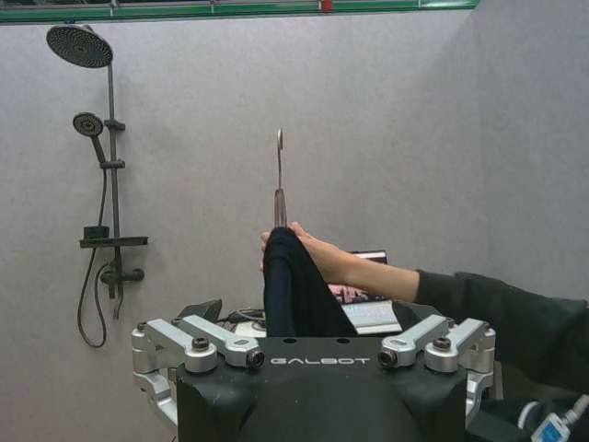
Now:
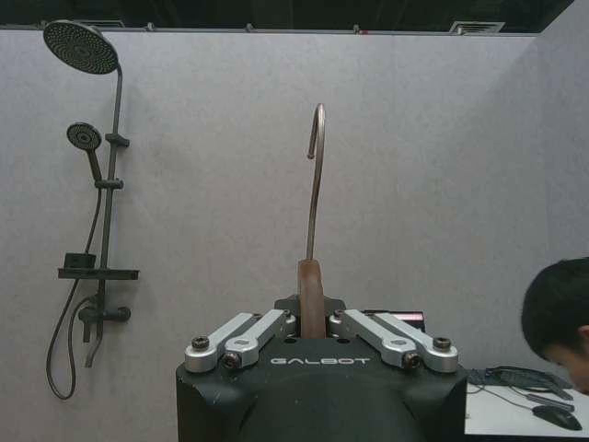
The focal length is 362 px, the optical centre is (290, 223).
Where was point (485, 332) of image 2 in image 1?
[436, 263]
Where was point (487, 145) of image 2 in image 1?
[433, 109]
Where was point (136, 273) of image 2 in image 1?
[146, 239]
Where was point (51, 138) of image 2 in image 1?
[53, 126]
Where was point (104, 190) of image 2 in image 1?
[108, 170]
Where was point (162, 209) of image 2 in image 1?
[161, 183]
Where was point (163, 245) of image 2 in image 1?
[166, 214]
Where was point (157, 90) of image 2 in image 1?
[145, 77]
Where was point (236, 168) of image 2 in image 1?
[222, 143]
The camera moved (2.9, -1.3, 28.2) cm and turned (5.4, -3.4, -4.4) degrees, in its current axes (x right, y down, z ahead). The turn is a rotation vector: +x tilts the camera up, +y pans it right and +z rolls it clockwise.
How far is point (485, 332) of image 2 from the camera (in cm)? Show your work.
In image 1: (436, 263)
Lens distortion: small
Without the rotation = (436, 263) rotated by (-5.4, 3.4, 4.4) degrees = (459, 312)
Disparity in x = 459 - 485 = -26 px
Pixels from centre = 459 - 290 = 169 px
Depth = (focal length * move right - pixels from centre * move ahead) / disparity = (362 * 2.9 - 169 * 28.2) / (-26) = (1049.8 - 4765.8) / (-26) = -3716 / (-26) = 142.9 cm
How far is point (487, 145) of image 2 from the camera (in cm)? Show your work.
In image 1: (433, 109)
Lens distortion: small
Without the rotation = (433, 109) rotated by (-5.4, 3.4, 4.4) degrees = (462, 155)
Disparity in x = 462 - 487 = -25 px
Pixels from centre = 462 - 290 = 172 px
Depth = (focal length * move right - pixels from centre * move ahead) / disparity = (362 * 2.9 - 172 * 28.2) / (-25) = (1049.8 - 4850.4) / (-25) = -3800.6 / (-25) = 152.0 cm
